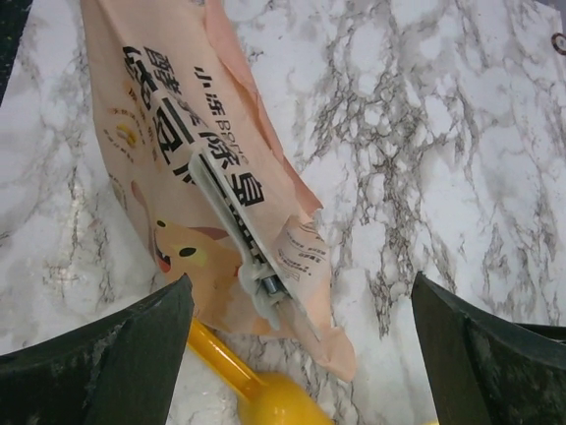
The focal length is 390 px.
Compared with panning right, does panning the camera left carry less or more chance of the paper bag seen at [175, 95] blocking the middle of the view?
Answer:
more
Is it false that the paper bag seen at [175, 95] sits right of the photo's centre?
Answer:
yes
